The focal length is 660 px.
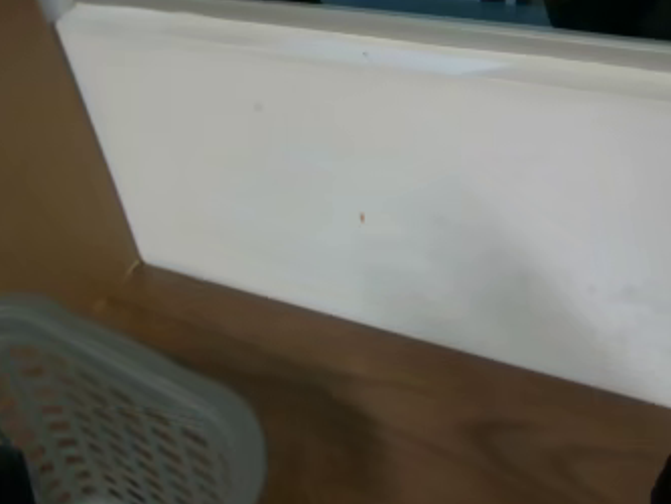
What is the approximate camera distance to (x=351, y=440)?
2.317 ft

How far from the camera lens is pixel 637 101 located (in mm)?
504

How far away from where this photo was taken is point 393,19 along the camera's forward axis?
579 mm

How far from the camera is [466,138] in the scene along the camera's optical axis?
0.59m

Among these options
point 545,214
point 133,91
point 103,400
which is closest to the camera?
point 103,400

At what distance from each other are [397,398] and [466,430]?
8.5cm

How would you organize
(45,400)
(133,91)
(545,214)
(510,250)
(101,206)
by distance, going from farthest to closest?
(101,206) > (133,91) > (510,250) > (545,214) > (45,400)

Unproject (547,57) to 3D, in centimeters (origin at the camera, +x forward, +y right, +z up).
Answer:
(51.7, 16.8, 15.4)

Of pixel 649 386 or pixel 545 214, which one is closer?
pixel 545 214

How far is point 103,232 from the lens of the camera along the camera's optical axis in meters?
0.86

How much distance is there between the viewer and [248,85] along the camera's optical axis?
0.65 m

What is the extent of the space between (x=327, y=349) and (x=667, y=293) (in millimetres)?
384

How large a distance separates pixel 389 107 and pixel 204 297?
41.3cm

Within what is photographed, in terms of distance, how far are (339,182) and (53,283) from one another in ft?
1.25

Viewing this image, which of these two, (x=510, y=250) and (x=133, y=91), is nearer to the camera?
(x=510, y=250)

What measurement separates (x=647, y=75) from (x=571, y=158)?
0.09 metres

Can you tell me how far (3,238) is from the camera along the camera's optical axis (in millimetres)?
711

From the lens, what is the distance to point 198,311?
2.848ft

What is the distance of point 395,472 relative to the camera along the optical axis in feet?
2.21

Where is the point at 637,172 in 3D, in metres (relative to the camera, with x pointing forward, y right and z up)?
(0.544, 0.253, 0.067)

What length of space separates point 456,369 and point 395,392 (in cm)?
7.8

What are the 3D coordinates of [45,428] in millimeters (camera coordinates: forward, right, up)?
(569, -253, -154)
